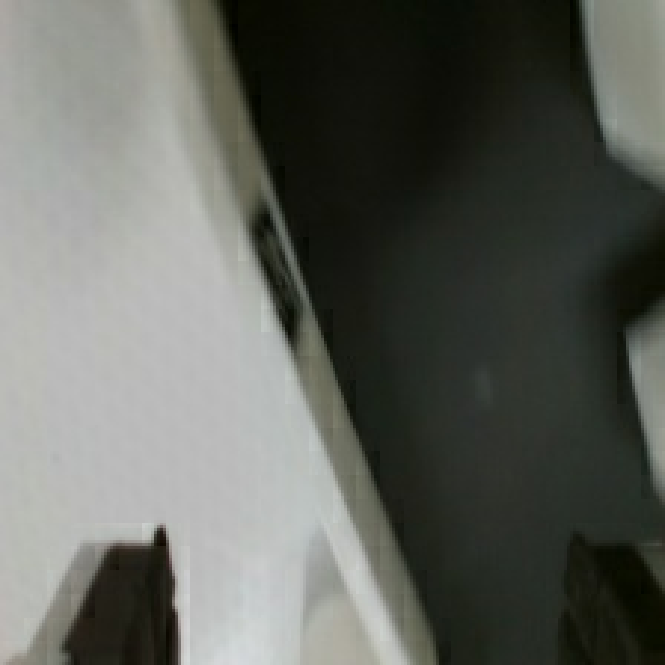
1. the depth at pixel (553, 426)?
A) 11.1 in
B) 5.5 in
B) 5.5 in
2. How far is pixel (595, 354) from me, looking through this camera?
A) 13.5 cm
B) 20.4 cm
A) 13.5 cm
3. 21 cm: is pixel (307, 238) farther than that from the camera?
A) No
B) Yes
A) No
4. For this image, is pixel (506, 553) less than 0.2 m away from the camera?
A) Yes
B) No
A) Yes
